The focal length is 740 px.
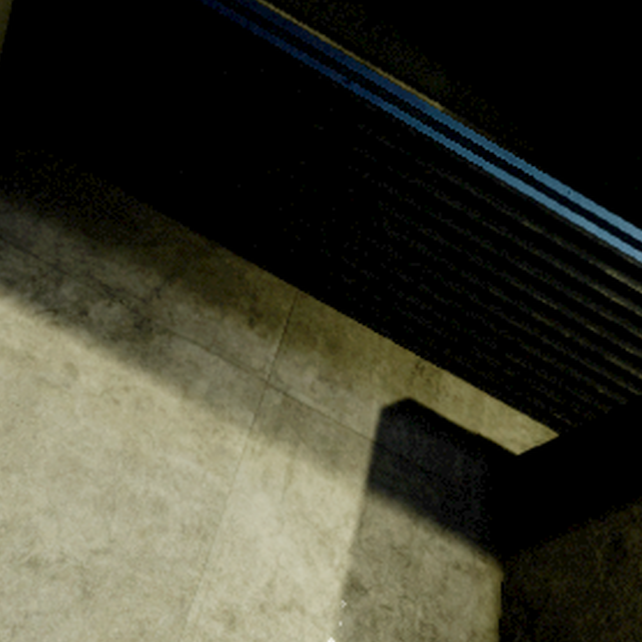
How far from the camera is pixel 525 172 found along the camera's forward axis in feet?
7.89

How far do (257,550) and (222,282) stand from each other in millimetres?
975

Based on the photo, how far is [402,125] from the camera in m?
2.31

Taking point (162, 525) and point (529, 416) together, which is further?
point (529, 416)

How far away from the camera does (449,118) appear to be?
2.35 m

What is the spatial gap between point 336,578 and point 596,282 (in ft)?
4.30

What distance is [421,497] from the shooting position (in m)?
2.86

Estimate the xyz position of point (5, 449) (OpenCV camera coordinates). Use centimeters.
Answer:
(-95, 37, 217)

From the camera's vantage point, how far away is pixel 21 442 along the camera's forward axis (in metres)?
2.21

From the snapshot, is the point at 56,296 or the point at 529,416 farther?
the point at 529,416

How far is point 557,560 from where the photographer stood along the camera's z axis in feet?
8.57

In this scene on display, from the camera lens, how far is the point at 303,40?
7.18ft

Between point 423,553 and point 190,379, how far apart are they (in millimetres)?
1005

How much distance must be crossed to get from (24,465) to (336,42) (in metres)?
1.60

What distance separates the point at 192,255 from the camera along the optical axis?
112 inches

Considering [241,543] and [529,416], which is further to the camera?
[529,416]

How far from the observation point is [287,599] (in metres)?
2.43

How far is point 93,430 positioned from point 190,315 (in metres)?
0.58

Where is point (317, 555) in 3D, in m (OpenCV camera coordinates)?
(-0.03, 0.74, 2.55)

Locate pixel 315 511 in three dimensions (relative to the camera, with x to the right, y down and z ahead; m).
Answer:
(-0.04, 0.62, 2.62)

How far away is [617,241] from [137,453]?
5.56 ft
